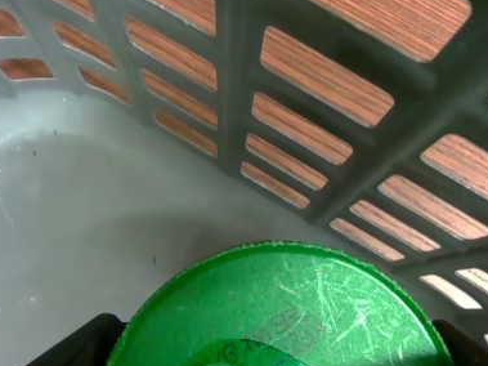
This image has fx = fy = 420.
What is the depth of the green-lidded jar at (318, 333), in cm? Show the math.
Actual span: about 5.3 cm
Edges: (124, 333), (435, 333)
Apparent span = 435 - 124 = 311 px
Distance = focal length * actual span / apparent span = 420 * 5.3 / 311 = 7.2 cm
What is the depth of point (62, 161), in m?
0.161
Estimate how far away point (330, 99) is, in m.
0.078
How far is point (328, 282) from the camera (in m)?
0.072
